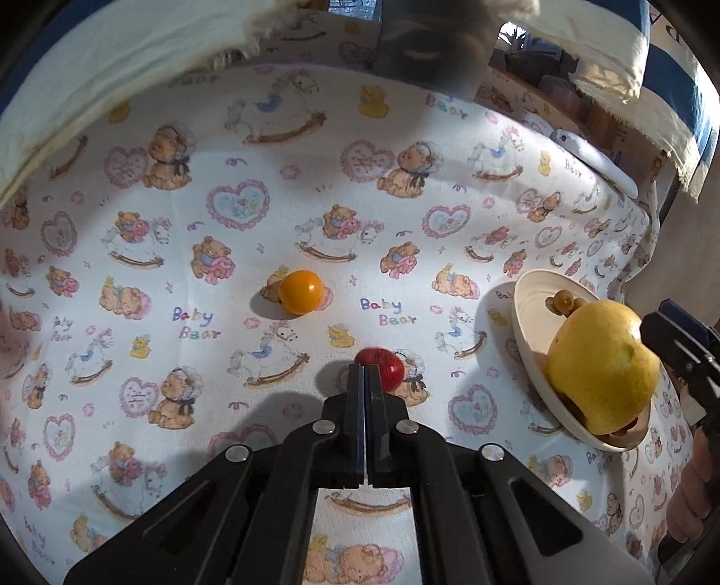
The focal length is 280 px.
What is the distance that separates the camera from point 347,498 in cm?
10.5

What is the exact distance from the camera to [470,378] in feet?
0.543

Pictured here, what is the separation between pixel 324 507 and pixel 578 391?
0.145m

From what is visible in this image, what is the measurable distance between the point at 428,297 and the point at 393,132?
12.8cm

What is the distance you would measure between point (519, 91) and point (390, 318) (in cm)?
31.4

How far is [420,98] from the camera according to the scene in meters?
0.114

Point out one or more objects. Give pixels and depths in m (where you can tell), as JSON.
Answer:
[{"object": "bear-printed cloth counter", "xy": [180, 252], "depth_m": 0.147}, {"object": "small round red fruit", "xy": [384, 366]}]

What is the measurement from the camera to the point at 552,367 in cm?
13.3

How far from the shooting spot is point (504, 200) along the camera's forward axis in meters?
0.170

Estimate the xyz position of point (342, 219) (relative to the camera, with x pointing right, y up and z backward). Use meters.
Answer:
(-0.009, 0.048, -0.159)

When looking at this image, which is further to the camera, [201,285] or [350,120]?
[201,285]

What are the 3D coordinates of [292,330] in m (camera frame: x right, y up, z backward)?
(-0.041, -0.019, -0.169)

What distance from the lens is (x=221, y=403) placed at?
126 millimetres

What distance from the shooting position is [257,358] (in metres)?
0.150

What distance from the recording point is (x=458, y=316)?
204 millimetres

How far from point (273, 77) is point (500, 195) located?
161 mm

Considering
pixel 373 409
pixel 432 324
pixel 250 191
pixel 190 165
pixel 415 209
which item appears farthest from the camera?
pixel 432 324

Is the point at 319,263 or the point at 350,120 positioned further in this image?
the point at 319,263
